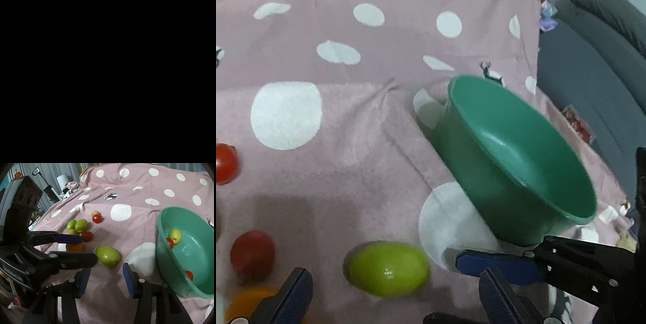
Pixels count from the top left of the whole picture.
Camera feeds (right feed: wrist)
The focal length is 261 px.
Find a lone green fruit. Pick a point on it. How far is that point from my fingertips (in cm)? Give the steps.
Where the fingertips would meet: pixel (397, 268), depth ≈ 13.1 cm
Lone green fruit: pixel (386, 268), depth ≈ 14.9 cm
Ahead = object depth − fingertip depth = 14.9 − 13.1 = 1.8 cm
Right of the fingertips ≈ -0.6 cm
Down from the fingertips ≈ 0.5 cm
Total distance = √(ahead² + right² + down²) = √(1.8² + (-0.6)² + 0.5²) = 2.0 cm
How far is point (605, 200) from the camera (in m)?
0.549
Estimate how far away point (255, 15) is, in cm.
31.6
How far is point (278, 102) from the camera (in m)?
0.201
